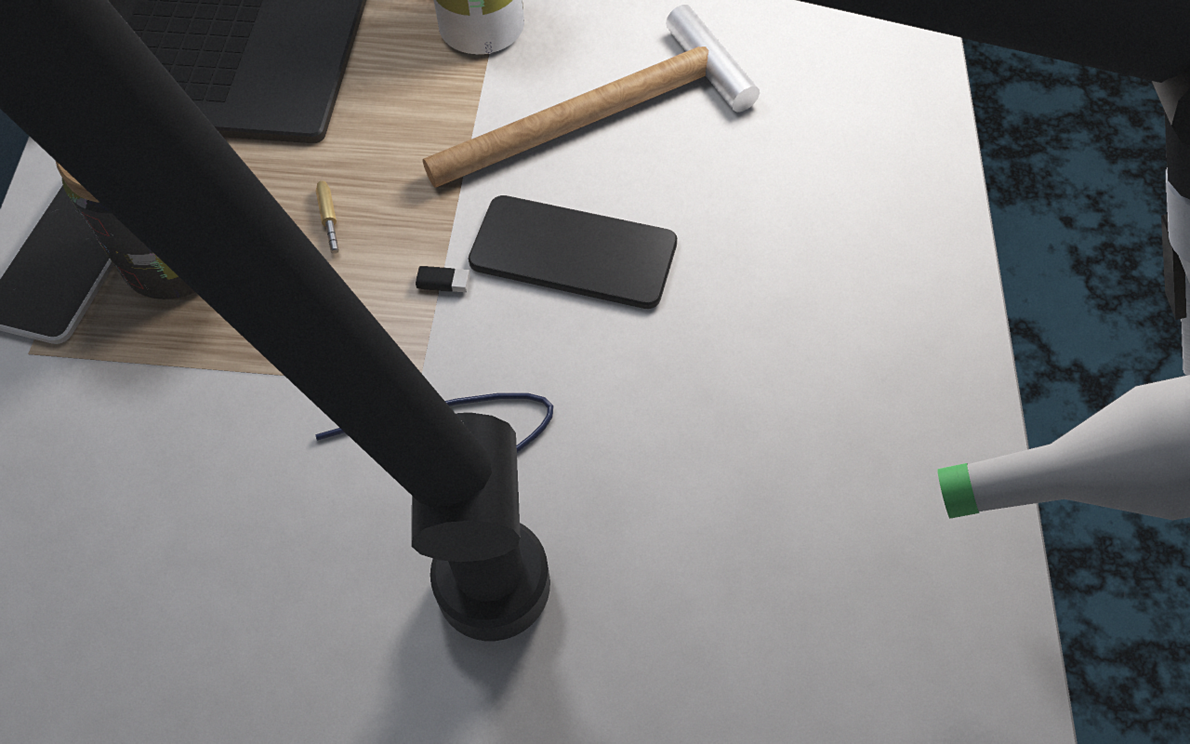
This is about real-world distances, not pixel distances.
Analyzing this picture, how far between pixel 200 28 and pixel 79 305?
29.0 centimetres

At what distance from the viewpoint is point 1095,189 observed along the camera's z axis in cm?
198.0

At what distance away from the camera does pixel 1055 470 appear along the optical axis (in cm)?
62.7

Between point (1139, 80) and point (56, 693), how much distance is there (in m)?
2.096

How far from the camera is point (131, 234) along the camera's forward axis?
2.549ft

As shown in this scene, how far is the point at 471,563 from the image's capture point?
63.4 cm

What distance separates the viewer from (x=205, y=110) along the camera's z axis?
934mm

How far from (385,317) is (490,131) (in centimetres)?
17.9

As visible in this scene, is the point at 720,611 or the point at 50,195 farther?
the point at 50,195

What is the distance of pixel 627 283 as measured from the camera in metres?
0.842

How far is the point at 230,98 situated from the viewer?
0.940m

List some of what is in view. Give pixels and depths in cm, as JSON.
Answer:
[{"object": "plug", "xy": [327, 213], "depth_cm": 87.7}]

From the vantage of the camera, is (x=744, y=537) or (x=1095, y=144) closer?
(x=744, y=537)

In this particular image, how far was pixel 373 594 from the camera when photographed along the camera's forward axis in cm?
73.2

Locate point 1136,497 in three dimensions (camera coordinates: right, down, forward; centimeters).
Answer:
(29.3, 6.8, 60.6)

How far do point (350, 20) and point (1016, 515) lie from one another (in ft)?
2.237

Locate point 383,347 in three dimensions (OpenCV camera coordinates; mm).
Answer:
(-88, -10, 466)

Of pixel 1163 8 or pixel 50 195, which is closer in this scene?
pixel 1163 8
